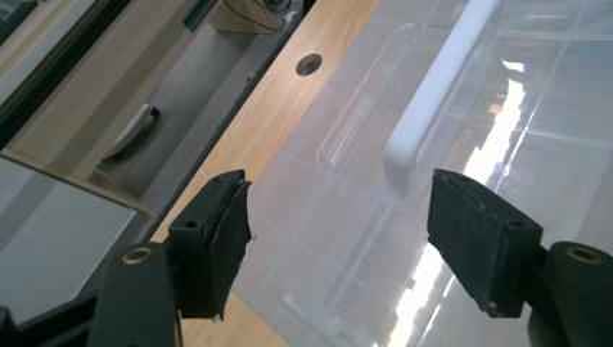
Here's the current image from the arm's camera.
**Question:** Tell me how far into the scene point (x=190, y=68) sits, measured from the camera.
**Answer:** 2.0 metres

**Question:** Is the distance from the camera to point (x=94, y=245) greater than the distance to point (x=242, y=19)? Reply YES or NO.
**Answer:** NO

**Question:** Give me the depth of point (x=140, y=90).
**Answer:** 1.3 metres

